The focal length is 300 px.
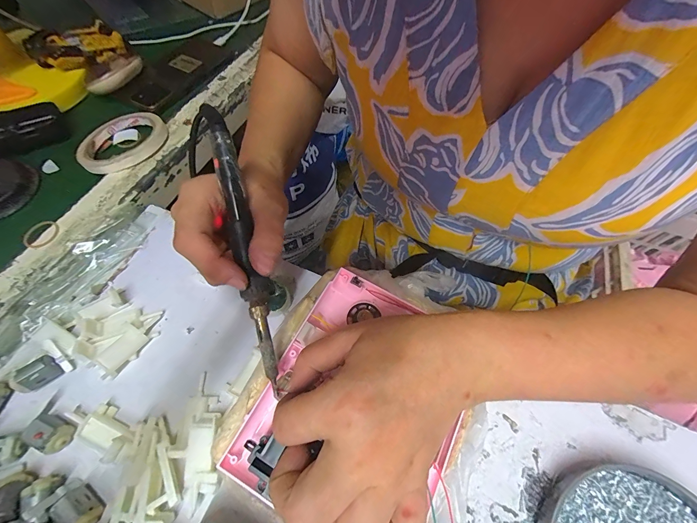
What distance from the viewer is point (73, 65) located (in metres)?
0.39

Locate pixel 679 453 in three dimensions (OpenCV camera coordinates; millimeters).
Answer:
(266, 155, 242)

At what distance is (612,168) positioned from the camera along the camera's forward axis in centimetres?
16.2

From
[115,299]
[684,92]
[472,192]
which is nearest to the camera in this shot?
[684,92]

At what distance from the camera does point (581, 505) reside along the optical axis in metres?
0.21

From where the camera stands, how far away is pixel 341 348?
18.6 centimetres

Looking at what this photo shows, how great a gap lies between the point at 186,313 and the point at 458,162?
0.26m

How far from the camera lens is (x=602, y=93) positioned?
146mm

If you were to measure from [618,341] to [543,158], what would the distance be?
0.12m

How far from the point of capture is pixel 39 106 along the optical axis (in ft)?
1.19

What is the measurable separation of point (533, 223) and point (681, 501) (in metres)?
0.23

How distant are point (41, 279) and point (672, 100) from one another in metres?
0.45

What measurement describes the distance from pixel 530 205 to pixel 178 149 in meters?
0.37

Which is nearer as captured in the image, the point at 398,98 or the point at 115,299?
the point at 398,98

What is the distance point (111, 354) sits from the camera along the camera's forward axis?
24.5 cm

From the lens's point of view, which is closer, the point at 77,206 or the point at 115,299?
the point at 115,299

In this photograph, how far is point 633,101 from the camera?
5.65 inches

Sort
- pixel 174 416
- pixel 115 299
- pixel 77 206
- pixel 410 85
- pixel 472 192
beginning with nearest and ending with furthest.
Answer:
1. pixel 410 85
2. pixel 472 192
3. pixel 174 416
4. pixel 115 299
5. pixel 77 206

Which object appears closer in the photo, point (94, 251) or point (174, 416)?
point (174, 416)

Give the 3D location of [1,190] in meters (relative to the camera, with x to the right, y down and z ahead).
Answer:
(-0.359, -0.074, 0.307)

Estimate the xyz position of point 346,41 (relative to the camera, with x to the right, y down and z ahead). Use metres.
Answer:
(-0.001, -0.146, 0.197)

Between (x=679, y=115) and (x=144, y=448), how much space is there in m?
0.37

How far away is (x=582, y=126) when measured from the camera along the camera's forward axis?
157mm
